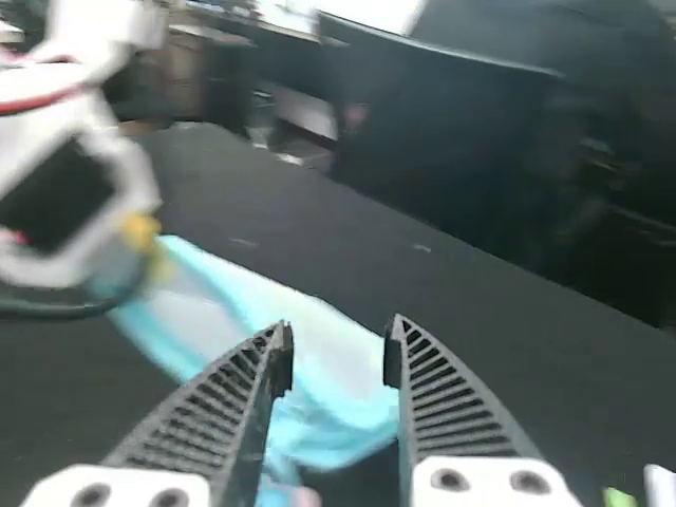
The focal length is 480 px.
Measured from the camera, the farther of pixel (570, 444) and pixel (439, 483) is pixel (570, 444).
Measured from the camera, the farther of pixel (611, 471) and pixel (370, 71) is pixel (370, 71).
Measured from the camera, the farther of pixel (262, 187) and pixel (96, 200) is pixel (262, 187).
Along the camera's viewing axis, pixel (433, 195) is seven hundred eighty-eight millimetres out.
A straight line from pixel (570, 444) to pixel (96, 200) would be three hundred four millimetres long.
